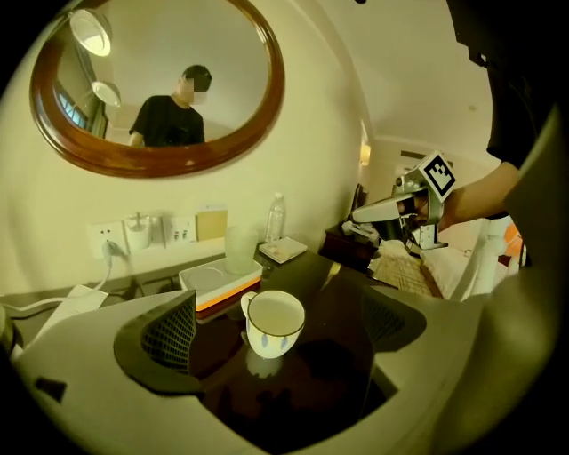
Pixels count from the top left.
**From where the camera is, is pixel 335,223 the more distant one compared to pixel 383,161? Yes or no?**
no

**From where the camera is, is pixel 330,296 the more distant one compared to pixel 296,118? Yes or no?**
no

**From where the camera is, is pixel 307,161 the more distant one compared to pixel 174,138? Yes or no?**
yes

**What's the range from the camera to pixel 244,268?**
~313 mm

